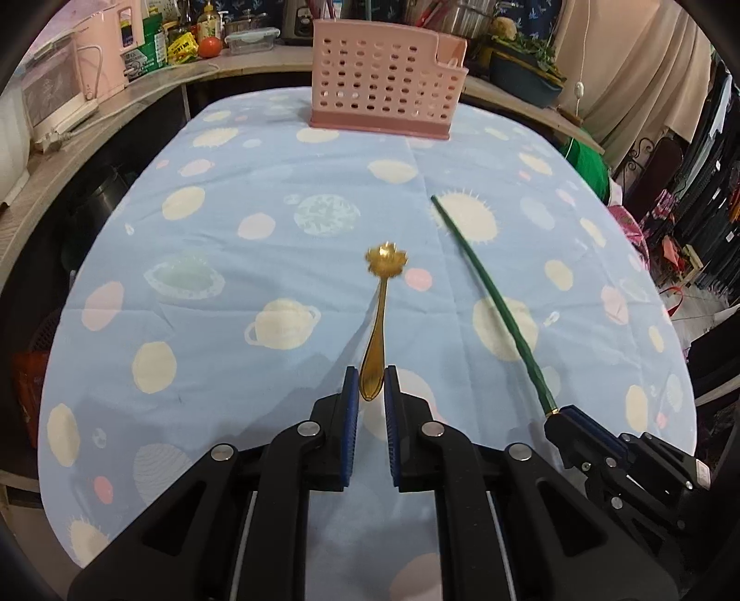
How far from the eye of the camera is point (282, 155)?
0.850 ft

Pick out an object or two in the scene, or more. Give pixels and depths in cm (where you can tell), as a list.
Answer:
- gold spoon (379, 304): 17.8 cm
- tomato (211, 46)
- table (231, 258): 18.2 cm
- pink perforated utensil basket (383, 85): 25.9 cm

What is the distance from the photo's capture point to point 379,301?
179 millimetres

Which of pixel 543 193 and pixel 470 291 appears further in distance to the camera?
pixel 543 193

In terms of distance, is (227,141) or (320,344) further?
(227,141)

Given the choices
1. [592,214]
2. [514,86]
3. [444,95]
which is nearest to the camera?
[444,95]

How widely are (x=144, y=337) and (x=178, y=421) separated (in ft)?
0.205

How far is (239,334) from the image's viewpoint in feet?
0.505

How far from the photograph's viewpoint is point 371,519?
11.0 cm

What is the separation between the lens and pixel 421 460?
7.1cm

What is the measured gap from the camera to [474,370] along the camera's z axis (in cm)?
16.1

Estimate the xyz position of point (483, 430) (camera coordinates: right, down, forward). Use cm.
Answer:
(6.4, 7.4, 14.1)

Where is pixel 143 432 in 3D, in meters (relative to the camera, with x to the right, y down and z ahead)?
(-0.131, 0.076, 0.111)

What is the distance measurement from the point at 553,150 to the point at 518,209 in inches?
13.42

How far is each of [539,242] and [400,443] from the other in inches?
9.39

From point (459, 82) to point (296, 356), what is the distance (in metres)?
0.344

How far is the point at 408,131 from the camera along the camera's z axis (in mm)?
313

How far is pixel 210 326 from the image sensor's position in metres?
0.154
